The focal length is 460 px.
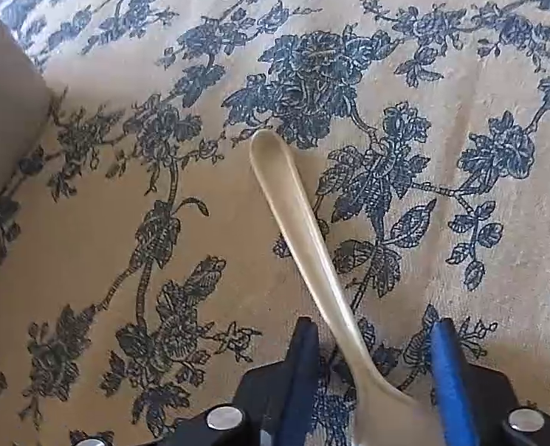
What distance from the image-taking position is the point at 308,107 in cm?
16.7

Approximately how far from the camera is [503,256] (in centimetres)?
12.8

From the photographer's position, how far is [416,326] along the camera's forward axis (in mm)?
126

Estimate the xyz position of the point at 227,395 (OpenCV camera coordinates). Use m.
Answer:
(-0.016, 0.051, 0.128)

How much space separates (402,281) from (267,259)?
4.3cm

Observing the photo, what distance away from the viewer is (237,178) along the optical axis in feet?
0.52

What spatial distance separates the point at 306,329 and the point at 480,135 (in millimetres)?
94

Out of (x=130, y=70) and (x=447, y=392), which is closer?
(x=447, y=392)

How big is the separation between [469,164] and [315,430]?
3.95 inches

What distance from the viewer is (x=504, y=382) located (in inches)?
3.27

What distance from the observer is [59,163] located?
0.18 meters

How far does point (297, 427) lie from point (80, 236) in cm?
11.6

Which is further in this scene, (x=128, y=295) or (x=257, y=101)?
(x=257, y=101)

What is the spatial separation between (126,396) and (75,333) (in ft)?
0.10

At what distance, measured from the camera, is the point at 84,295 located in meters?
0.15

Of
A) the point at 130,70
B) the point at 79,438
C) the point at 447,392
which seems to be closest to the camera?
the point at 447,392

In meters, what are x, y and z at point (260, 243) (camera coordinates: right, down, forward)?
(-0.005, 0.007, 0.147)

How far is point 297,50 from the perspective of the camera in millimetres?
178

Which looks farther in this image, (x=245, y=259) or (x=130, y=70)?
(x=130, y=70)

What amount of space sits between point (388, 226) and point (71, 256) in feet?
0.38

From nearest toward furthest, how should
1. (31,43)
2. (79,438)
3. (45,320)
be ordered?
(79,438) → (45,320) → (31,43)

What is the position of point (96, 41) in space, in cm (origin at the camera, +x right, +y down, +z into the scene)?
(-9.8, -9.3, 21.4)

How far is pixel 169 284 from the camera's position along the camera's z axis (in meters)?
0.15
